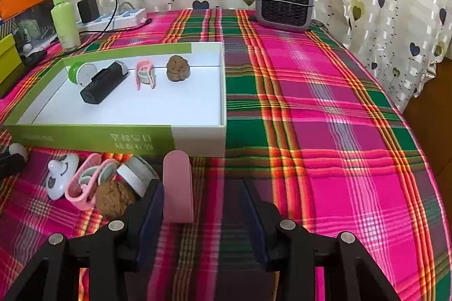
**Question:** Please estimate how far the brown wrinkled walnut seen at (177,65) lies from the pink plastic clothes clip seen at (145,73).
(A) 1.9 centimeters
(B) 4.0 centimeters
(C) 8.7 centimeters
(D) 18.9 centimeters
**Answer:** B

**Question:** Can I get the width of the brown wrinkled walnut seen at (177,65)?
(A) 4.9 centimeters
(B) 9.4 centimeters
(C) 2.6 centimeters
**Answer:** C

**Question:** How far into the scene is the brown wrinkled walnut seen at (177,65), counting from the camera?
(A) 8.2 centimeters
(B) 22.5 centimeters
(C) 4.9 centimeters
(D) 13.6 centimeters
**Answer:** B

